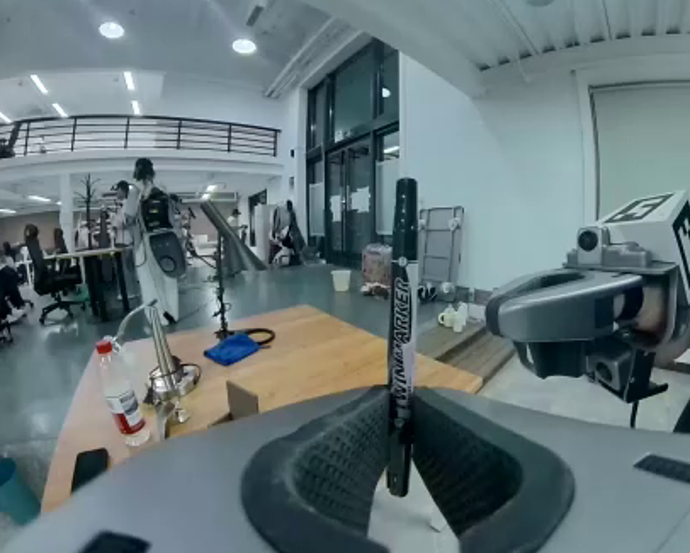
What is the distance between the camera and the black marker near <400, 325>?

0.10 m

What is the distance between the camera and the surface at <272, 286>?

3.97 m

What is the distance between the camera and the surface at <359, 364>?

0.79 m

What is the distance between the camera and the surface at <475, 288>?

2.63 m

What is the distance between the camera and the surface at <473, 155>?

2.39 m

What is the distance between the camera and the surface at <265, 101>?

5.71 m

